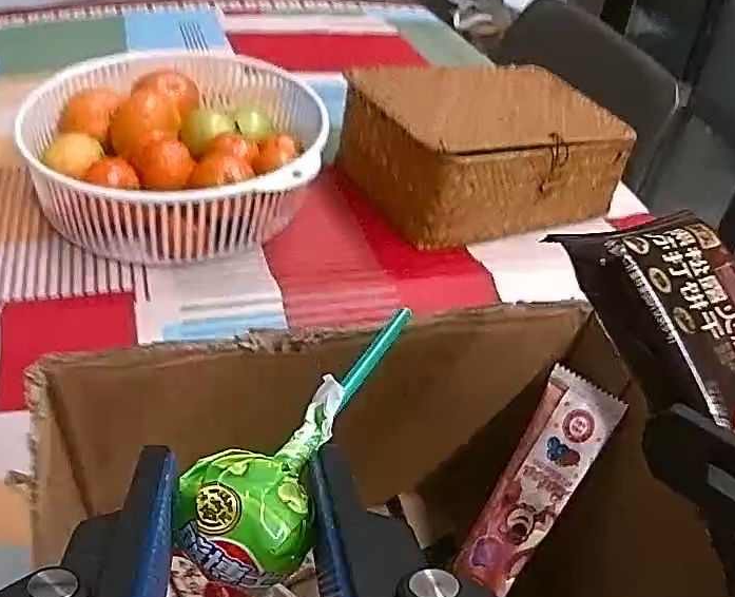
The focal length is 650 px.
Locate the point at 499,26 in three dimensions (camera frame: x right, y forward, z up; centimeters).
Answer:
(43.3, 185.6, 82.4)

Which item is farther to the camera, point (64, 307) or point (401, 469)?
point (64, 307)

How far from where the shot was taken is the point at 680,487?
12.6cm

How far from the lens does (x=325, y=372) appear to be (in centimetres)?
23.5

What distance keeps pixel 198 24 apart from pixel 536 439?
79.1 cm

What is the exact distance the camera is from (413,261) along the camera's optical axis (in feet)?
1.67

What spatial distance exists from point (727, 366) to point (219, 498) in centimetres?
11.6

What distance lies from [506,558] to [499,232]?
32.8cm

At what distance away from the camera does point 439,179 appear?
479 millimetres

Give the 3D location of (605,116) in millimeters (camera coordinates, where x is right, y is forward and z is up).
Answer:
(238, 589, 174)

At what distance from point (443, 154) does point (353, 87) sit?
120mm

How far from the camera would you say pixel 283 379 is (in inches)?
9.10

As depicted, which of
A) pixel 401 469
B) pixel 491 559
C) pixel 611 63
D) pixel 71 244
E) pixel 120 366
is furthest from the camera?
pixel 611 63

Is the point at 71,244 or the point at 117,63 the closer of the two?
the point at 71,244

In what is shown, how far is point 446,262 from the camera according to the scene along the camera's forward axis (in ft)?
1.69

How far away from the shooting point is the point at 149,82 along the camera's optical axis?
54.5 centimetres

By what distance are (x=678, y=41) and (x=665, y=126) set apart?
1.11 m

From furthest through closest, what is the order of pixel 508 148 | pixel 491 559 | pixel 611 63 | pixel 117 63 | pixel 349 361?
pixel 611 63 > pixel 117 63 > pixel 508 148 > pixel 491 559 > pixel 349 361

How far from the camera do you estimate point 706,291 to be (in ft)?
0.48

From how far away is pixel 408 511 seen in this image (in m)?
0.33

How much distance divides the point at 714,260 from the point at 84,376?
19.4 centimetres

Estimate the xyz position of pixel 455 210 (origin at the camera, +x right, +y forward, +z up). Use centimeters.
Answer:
(6.9, 50.1, 6.8)

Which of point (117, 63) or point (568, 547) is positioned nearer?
point (568, 547)
